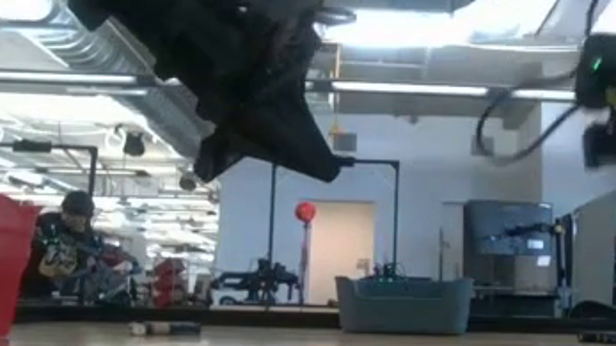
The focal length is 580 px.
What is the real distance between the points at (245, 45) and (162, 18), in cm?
8.6
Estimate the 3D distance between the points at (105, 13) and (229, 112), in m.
0.12
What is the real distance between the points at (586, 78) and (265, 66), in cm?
32.2
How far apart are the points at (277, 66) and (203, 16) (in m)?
0.06
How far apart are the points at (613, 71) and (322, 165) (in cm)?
30.4
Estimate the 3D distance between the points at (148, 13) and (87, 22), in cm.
5.8
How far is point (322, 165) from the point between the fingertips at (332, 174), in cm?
1.3
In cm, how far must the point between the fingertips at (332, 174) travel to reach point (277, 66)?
8.3
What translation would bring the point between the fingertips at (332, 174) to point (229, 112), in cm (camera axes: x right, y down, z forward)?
-7.3, -4.4, -0.5
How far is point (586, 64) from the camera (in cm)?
55.1
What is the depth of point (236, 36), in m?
0.35
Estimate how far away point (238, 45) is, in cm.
35.0
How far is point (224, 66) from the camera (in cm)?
38.9
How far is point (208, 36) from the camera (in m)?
0.39
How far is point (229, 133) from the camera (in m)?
0.42
